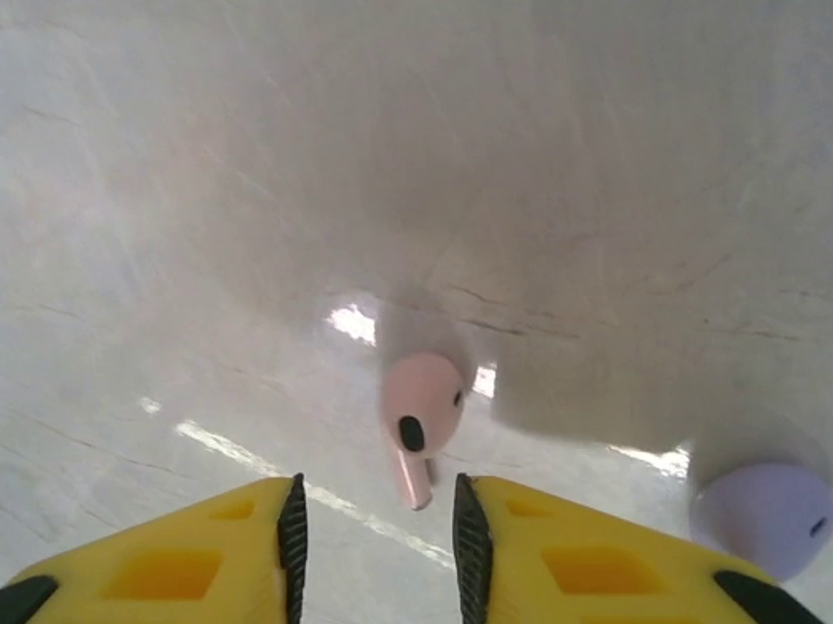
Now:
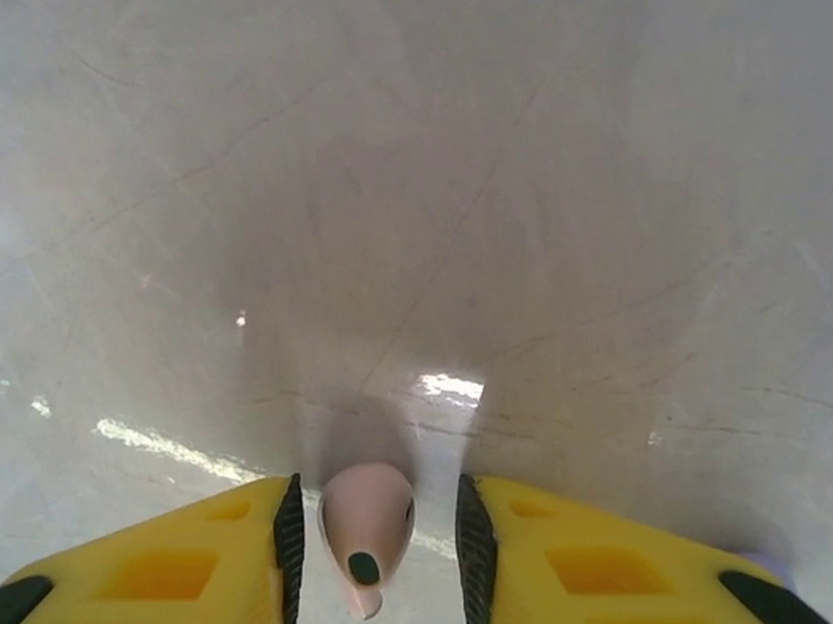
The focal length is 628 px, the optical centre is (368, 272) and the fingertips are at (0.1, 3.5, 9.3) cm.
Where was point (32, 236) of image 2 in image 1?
[159, 141]
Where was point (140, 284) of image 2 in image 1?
[241, 183]
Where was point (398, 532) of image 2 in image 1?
[446, 412]
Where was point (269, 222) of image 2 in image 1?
[350, 125]
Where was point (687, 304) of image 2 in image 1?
[722, 204]
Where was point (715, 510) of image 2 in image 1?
[755, 421]
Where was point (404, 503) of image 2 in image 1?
[453, 391]
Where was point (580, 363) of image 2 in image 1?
[621, 263]
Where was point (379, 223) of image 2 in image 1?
[443, 126]
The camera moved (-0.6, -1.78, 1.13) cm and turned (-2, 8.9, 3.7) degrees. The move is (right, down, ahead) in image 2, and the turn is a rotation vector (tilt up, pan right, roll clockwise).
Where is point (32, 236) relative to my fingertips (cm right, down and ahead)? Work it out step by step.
Match in image 1: (159, 141)
Lens distortion: small
Corrected for the turn = (159, 141) rotated by (2, -8.9, -3.7) degrees = (32, 126)
Disparity in y = 126 - 236 = -110 px
Pixels from centre = 126 - 272 = -146 px
Depth = (focal length × move down - pixels from centre × move ahead) / disparity = (628 × (-1.78) - (-146) × 1.13) / (-110) = (-1117.84 - (-164.98)) / (-110) = -952.86 / (-110) = 8.7 cm
Right of the camera = (x - centre x) × depth / focal length = (32 - 368) × 8.7 / 628 = -4.7 cm
Down from the camera = (y - centre y) × depth / focal length = (236 - 272) × 8.7 / 628 = -0.5 cm
Offset = (right, down, depth) - fingertips = (-4.7, -0.5, 8.7) - (0.1, 3.5, 9.3) = (-4.8, -4.0, -0.6) cm
If I closed now, would that point be between the fingertips? no
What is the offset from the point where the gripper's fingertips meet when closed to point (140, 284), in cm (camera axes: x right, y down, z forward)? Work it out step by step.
Match in image 1: (241, 183)
Lens distortion: small
Corrected for the turn = (241, 183) rotated by (2, -8.9, -3.7) degrees = (128, 168)
Disparity in y = 168 - 284 = -116 px
Pixels from centre = 168 - 272 = -104 px
Depth = (focal length × move down - pixels from centre × move ahead) / disparity = (628 × (-1.78) - (-104) × 1.13) / (-116) = (-1117.84 - (-117.52)) / (-116) = -1000.32 / (-116) = 8.6 cm
Right of the camera = (x - centre x) × depth / focal length = (140 - 368) × 8.6 / 628 = -3.1 cm
Down from the camera = (y - centre y) × depth / focal length = (284 - 272) × 8.6 / 628 = 0.2 cm
Offset = (right, down, depth) - fingertips = (-3.1, 0.2, 8.6) - (0.1, 3.5, 9.3) = (-3.2, -3.3, -0.7) cm
If I closed now, would that point be between the fingertips? no
